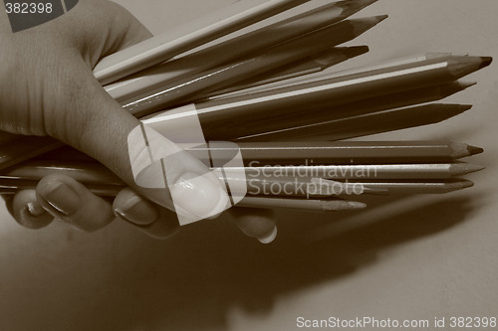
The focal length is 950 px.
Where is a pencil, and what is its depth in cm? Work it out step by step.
Position in the image: (247, 67)
Opposite edges: (125, 108), (384, 17)
Size in pixels = sqrt((384 - 125)^2 + (108 - 17)^2) = 275 px
Physical size: about 8.7 cm
Depth = focal length * physical size / size in pixels = 950 * 8.7 / 275 = 30.1 cm
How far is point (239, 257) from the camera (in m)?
0.335
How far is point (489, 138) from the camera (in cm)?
32.1
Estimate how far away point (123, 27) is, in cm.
34.7
